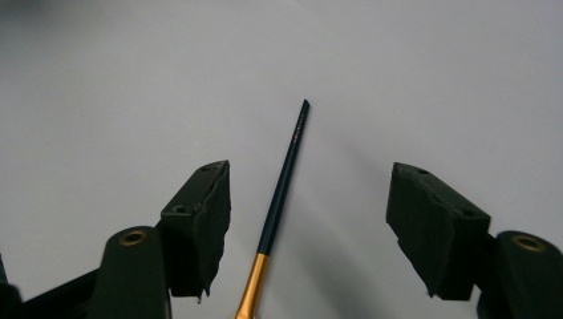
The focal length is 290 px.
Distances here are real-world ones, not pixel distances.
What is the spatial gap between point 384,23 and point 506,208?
6.49 inches

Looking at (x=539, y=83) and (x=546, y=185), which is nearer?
(x=546, y=185)

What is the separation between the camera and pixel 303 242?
15.9cm

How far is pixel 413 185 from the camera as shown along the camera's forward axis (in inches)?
3.36

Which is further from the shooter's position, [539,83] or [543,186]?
[539,83]

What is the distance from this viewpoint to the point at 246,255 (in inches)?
6.27

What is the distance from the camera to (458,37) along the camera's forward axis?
0.221 meters

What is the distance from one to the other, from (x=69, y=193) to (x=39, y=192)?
2.2 cm

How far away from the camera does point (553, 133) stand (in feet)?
0.572

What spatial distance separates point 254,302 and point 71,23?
1.031 feet

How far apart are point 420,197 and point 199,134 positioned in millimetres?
157

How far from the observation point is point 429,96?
0.647ft

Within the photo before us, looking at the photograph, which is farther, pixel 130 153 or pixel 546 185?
pixel 130 153

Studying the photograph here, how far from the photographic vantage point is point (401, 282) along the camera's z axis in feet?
0.475

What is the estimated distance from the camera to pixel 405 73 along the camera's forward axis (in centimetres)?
20.9

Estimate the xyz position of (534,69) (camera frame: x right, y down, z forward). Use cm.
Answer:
(17.6, -6.2, 19.9)

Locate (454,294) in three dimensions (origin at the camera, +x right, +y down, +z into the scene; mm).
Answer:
(44, 34, 73)

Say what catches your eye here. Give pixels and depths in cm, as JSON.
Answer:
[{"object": "handle", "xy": [282, 193], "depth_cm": 17.1}]
